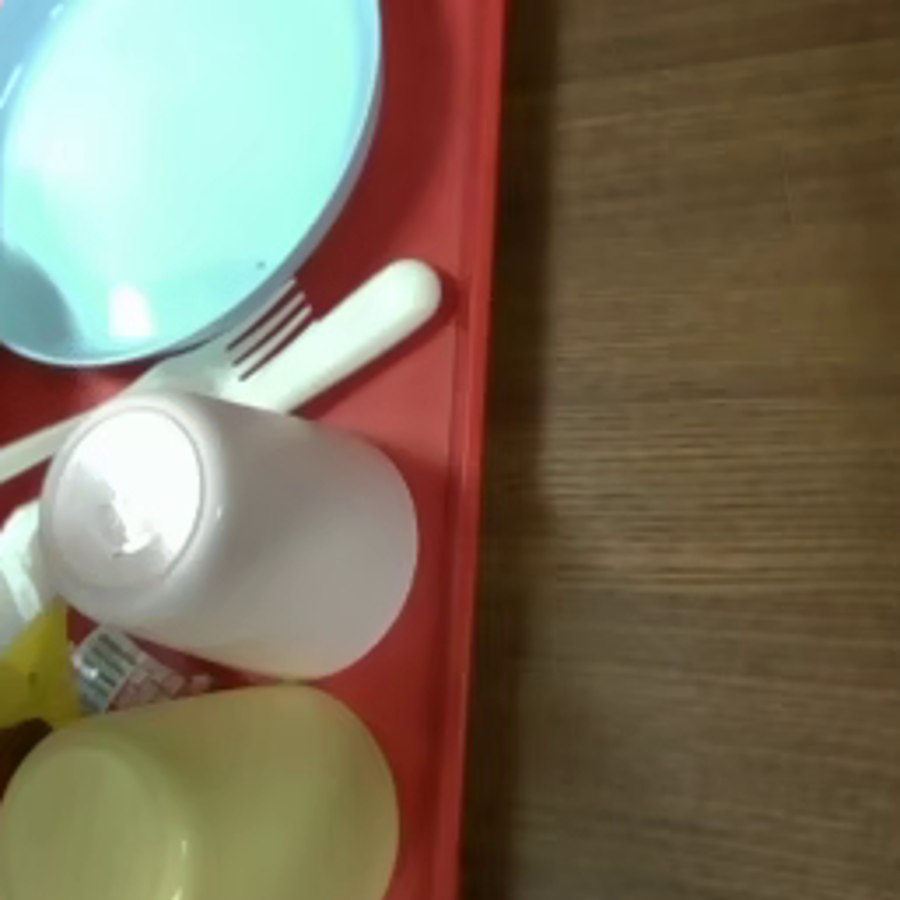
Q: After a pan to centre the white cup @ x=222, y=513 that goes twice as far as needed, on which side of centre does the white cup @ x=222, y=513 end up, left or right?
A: Right.
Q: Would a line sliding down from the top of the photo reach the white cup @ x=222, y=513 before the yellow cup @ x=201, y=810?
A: Yes.
